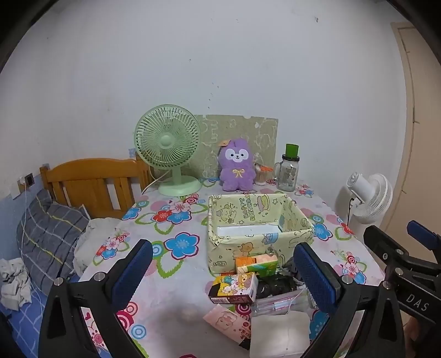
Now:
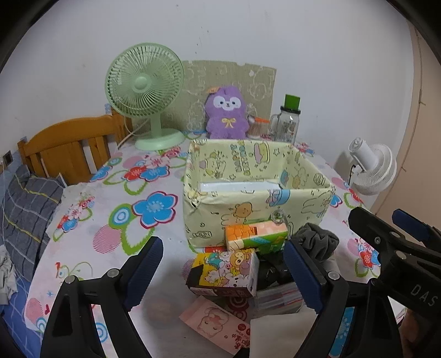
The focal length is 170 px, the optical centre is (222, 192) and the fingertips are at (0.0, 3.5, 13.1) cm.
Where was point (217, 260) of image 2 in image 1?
[229, 279]
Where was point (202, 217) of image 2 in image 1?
[220, 252]
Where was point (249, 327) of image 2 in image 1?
[250, 324]
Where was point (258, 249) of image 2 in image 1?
[258, 273]
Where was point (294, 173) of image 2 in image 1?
[288, 218]
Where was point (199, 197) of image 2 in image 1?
[219, 239]
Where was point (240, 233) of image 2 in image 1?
[245, 262]
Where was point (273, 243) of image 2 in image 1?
[268, 269]
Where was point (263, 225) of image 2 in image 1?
[260, 257]
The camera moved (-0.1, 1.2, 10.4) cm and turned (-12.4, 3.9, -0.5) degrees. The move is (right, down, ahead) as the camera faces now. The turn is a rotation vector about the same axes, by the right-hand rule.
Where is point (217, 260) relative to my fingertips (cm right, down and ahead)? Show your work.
In image 1: (229, 279)
Lens distortion: too large to triangulate
Estimated depth ≈ 17.6 cm
Right of the camera ≈ -0.5 cm
Down from the camera ≈ 7.5 cm
Offset = (right, down, depth) - fingertips = (-0.5, 7.5, 17.6) - (0.0, 3.5, 13.1) = (-0.5, 4.0, 4.5) cm
Between the fingers? no
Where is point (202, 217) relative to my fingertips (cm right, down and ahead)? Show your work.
In image 1: (220, 252)
Lens distortion: small
Without the rotation = (220, 252) rotated by (12.4, -3.9, 0.5) degrees = (208, 213)
Parallax in x = 208 - 202 = 6 px, too small to triangulate
Estimated depth ≈ 18.6 cm
Right of the camera = (x - centre x) * depth / focal length = (202 - 222) * 18.6 / 170 = -2.2 cm
Down from the camera = (y - centre y) * depth / focal length = (217 - 192) * 18.6 / 170 = 2.7 cm
Offset = (right, down, depth) - fingertips = (-2.2, 2.7, 18.6) - (0.0, 3.5, 13.1) = (-2.2, -0.8, 5.5) cm
Between the fingers? no
